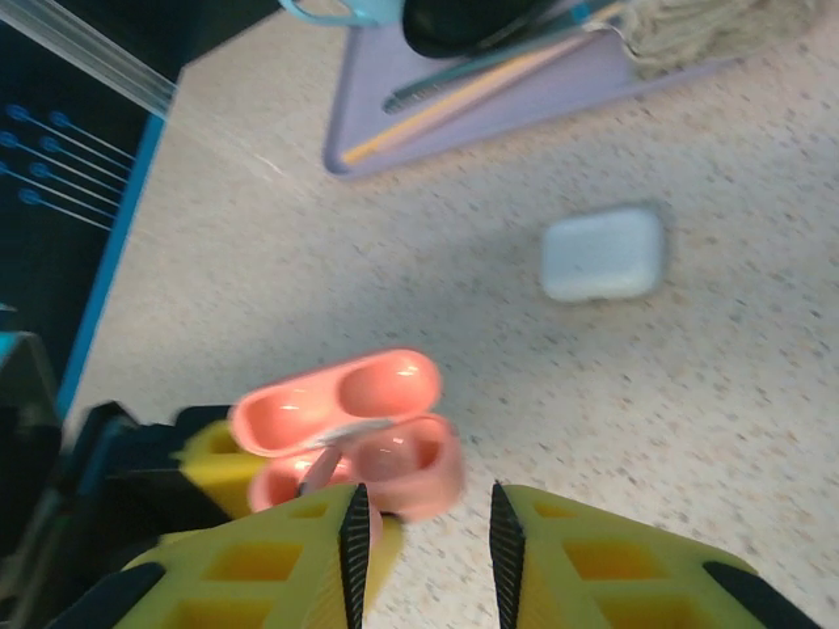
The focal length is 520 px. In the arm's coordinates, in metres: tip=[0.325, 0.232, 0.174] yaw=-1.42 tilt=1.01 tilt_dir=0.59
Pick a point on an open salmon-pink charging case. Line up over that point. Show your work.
Open salmon-pink charging case: at (393, 459)
Going straight down, the gripper lands at: (646, 528)
Gap right in the image ≈ -0.036 m
Gap up in the image ≈ 0.017 m
Image right, in the arm's axes = (cos(yaw), sin(yaw)) = (cos(-1.42), sin(-1.42)) = (0.150, -0.989)
Image up, in the arm's axes = (-sin(yaw), cos(yaw)) = (0.989, 0.150)
Move = gap right * image right + gap up * image up = -0.036 * (0.150, -0.989) + 0.017 * (0.989, 0.150) = (0.011, 0.038) m
Target = tip + move = (0.325, 0.232) + (0.011, 0.038) = (0.336, 0.270) m
Length of the move = sqrt(0.011^2 + 0.038^2) = 0.040 m
Lined up to begin with (within 0.02 m)? 0.040 >= 0.02, so no
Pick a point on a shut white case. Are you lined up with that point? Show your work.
Shut white case: at (603, 253)
Going straight down, the gripper lands at: (646, 528)
Gap right in the image ≈ 0.007 m (as if seen from straight overhead; perspective puts the point's pixel left of the landing spot)
Gap up in the image ≈ 0.120 m
Image right, in the arm's axes = (cos(yaw), sin(yaw)) = (cos(-1.42), sin(-1.42)) = (0.150, -0.989)
Image up, in the arm's axes = (-sin(yaw), cos(yaw)) = (0.989, 0.150)
Move = gap right * image right + gap up * image up = 0.007 * (0.150, -0.989) + 0.120 * (0.989, 0.150) = (0.120, 0.011) m
Target = tip + move = (0.325, 0.232) + (0.120, 0.011) = (0.445, 0.243) m
Length of the move = sqrt(0.120^2 + 0.011^2) = 0.121 m
Lined up (within 0.02 m)? 0.121 >= 0.02, so no
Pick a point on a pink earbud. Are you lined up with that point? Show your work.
Pink earbud: at (319, 467)
Going straight down, the gripper lands at: (646, 528)
Gap right in the image ≈ -0.051 m
Gap up in the image ≈ 0.014 m
Image right, in the arm's axes = (cos(yaw), sin(yaw)) = (cos(-1.42), sin(-1.42)) = (0.150, -0.989)
Image up, in the arm's axes = (-sin(yaw), cos(yaw)) = (0.989, 0.150)
Move = gap right * image right + gap up * image up = -0.051 * (0.150, -0.989) + 0.014 * (0.989, 0.150) = (0.006, 0.053) m
Target = tip + move = (0.325, 0.232) + (0.006, 0.053) = (0.331, 0.285) m
Length of the move = sqrt(0.006^2 + 0.053^2) = 0.053 m
Lined up (within 0.02 m)? 0.053 >= 0.02, so no
